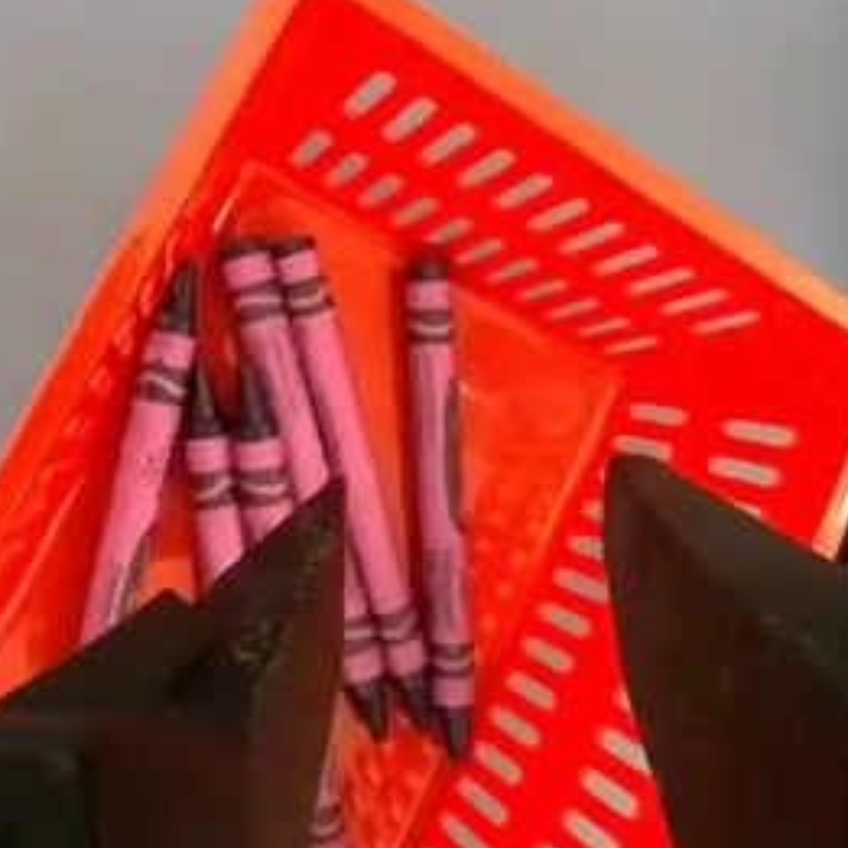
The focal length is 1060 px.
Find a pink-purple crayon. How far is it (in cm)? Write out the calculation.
Pixel: (427, 294)
Edges: (425, 261), (454, 754)
Apparent size = sqrt((454 - 425)^2 + (754 - 261)^2) = 494 px
Physical size ≈ 8.9 cm
Depth = focal length * physical size / apparent size = 1060 * 8.9 / 494 = 19.1 cm
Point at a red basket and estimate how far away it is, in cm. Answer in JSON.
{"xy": [657, 342], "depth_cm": 18.8}
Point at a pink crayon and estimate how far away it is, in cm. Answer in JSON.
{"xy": [167, 349], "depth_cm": 17.2}
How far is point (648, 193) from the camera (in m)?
0.15
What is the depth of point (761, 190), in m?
0.23
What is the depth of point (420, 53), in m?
0.14
